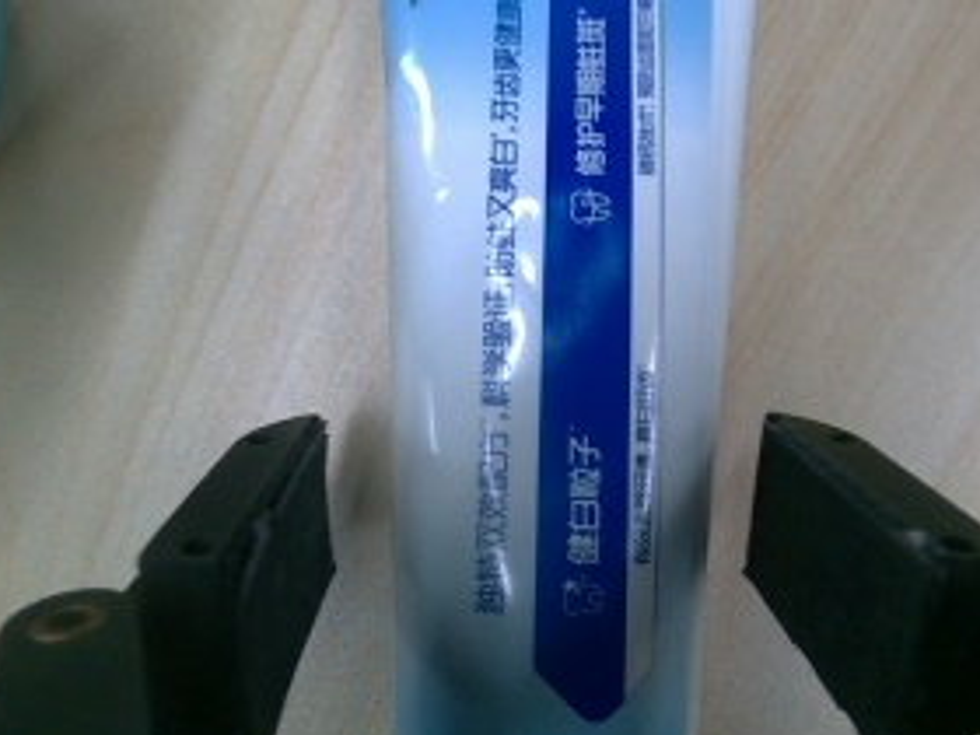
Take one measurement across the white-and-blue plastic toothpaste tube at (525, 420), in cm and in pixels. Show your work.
Actual span ≈ 4.1 cm
Opposite edges: (393, 420), (715, 420)
Span in pixels = 715 - 393 = 322 px
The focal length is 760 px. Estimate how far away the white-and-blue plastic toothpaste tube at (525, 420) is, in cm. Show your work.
Distance = focal length · actual span / span in pixels = 760 · 4.1 / 322 = 9.7 cm
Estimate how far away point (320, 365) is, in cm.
11.8
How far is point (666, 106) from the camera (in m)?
0.093
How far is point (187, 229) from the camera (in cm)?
11.8
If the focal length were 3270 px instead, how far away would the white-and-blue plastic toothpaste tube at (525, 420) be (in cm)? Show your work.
Distance = focal length · actual span / span in pixels = 3270 · 4.1 / 322 = 41.6 cm
